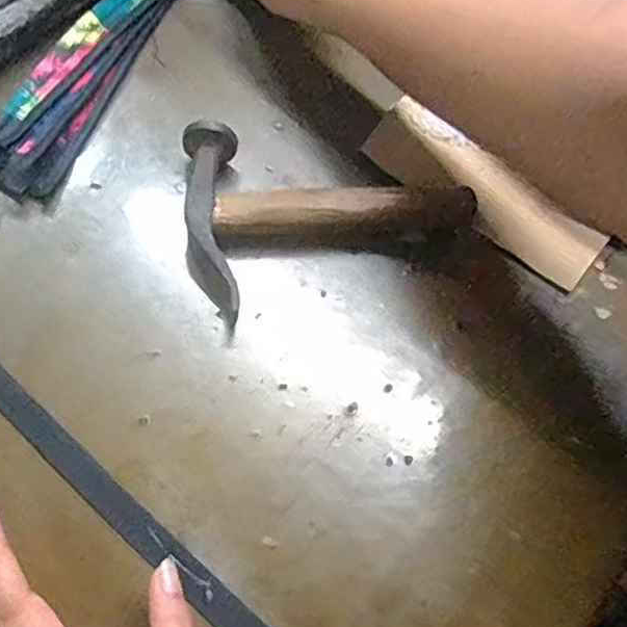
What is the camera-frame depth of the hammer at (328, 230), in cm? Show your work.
Edge pixels: (183, 214), (474, 214)
Real size across the line of sight ~ 17.3 cm
Apparent size = 474 - 183 = 291 px
Focal length ~ 630 px
Depth = focal length * real size / apparent size = 630 * 17.3 / 291 = 37.5 cm
